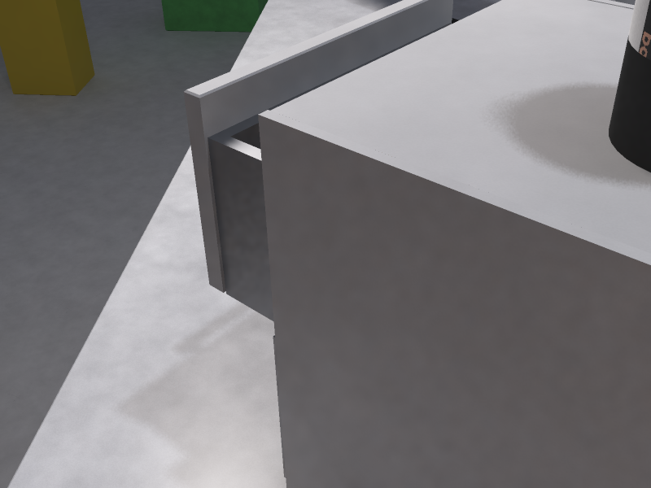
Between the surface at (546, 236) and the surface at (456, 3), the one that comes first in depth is the surface at (546, 236).
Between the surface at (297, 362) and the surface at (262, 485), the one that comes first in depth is the surface at (297, 362).
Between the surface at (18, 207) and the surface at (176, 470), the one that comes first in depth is the surface at (176, 470).
